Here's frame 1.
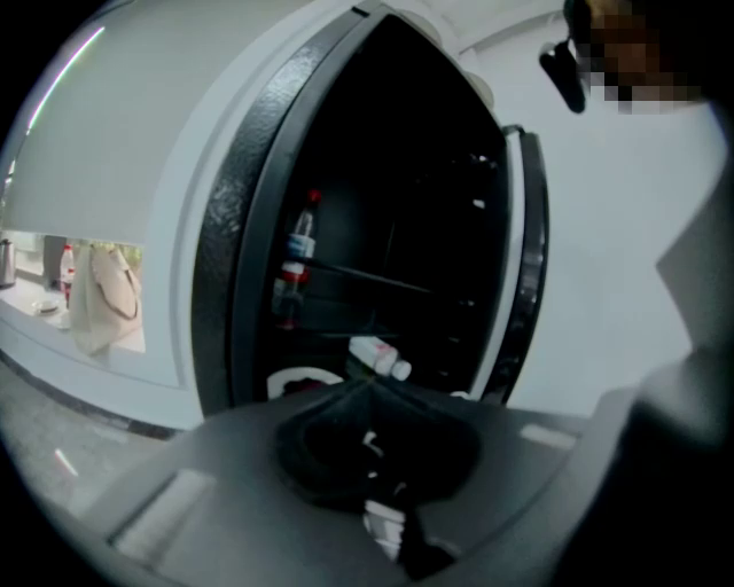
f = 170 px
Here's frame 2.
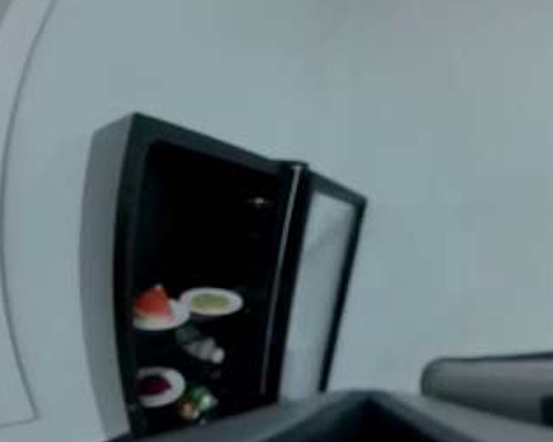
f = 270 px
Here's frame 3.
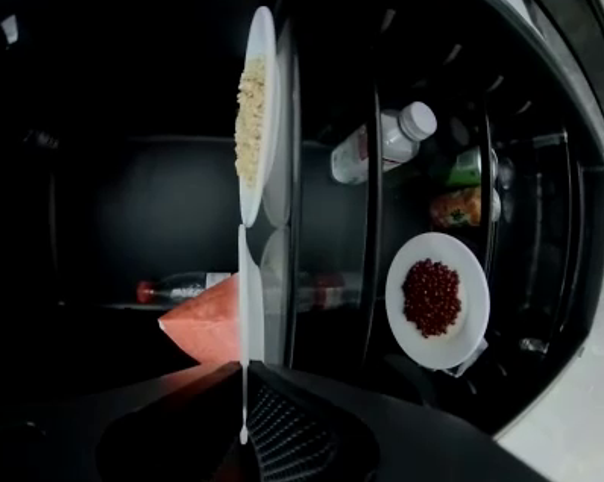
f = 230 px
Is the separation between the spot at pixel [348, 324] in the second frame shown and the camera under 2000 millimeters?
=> Yes.
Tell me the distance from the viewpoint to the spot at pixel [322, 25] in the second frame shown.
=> About 1093 millimeters.
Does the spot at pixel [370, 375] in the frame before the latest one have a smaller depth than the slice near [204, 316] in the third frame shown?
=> No.
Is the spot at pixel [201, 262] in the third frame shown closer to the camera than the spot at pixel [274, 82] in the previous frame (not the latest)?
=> Yes.
